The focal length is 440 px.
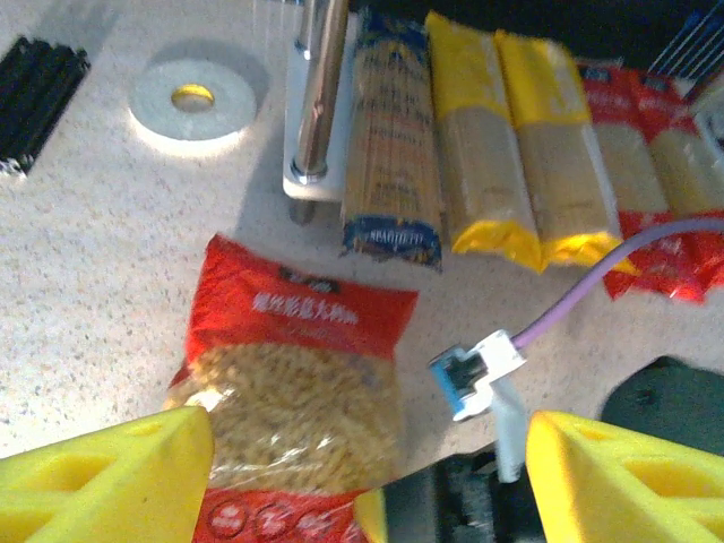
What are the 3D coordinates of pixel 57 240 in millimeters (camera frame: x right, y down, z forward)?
(-244, -24, 350)

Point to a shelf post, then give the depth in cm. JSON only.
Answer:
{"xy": [322, 89], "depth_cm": 28.4}

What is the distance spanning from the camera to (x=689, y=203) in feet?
1.334

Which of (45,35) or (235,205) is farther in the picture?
(45,35)

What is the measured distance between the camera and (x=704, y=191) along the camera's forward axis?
409 mm

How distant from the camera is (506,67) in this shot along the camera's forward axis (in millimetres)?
448

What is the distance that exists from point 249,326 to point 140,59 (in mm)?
350

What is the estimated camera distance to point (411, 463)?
32.6 centimetres

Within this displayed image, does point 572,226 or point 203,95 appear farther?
point 203,95

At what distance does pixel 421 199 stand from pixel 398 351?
0.126 meters

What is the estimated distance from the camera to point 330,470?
272 millimetres

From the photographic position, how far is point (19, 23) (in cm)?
45.4

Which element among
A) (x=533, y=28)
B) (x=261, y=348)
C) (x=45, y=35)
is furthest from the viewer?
(x=533, y=28)

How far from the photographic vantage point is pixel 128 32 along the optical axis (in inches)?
18.97

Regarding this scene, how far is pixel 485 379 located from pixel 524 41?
1.305 ft

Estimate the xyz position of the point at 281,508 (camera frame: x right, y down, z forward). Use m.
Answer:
(-0.048, 0.141, 0.259)

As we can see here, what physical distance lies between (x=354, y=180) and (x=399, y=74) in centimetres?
13.3

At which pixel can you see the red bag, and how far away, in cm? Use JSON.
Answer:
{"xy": [300, 372], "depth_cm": 29.3}

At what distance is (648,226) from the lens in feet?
1.218
